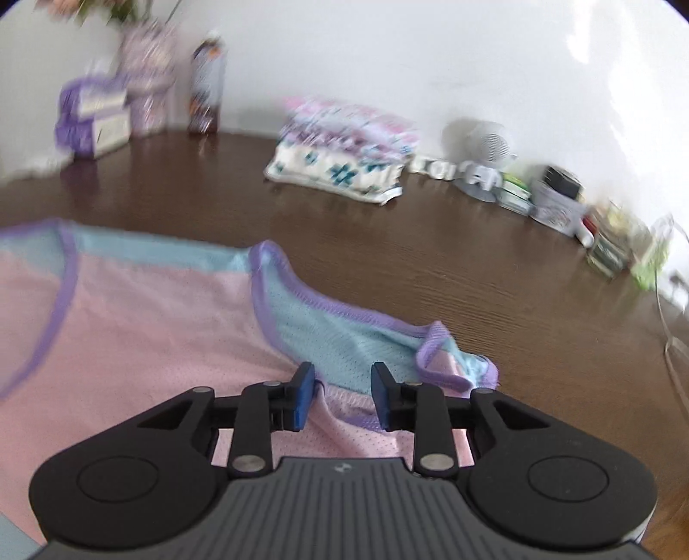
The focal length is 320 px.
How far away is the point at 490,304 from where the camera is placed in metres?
0.27

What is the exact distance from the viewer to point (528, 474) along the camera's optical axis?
4.7 cm

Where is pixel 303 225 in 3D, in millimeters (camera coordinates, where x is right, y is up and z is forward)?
(-40, 65, 311)

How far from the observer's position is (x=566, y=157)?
46.5 cm

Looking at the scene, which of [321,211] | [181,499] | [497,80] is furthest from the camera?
[497,80]

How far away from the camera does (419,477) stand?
0.172 ft

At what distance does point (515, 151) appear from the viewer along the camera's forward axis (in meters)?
0.49

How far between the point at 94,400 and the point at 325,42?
0.60m

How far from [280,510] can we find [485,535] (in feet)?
0.11

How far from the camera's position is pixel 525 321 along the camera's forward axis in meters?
0.26

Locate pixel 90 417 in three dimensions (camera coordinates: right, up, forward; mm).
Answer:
(-136, -68, 123)

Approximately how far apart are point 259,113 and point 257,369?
0.55 meters

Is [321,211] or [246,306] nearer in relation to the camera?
[246,306]

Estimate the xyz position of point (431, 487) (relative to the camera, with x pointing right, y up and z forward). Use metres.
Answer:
(0.016, -0.035, 0.049)

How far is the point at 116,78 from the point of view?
35.4cm

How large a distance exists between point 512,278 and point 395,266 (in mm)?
137

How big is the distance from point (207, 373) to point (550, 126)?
0.64 metres

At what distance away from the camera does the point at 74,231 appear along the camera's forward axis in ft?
0.74

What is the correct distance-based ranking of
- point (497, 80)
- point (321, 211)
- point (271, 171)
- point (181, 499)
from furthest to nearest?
1. point (497, 80)
2. point (271, 171)
3. point (321, 211)
4. point (181, 499)

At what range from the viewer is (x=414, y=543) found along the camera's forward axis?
0.119 feet

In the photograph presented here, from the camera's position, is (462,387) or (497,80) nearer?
(462,387)

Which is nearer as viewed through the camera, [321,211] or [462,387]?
[462,387]

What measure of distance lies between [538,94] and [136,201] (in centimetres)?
64.2
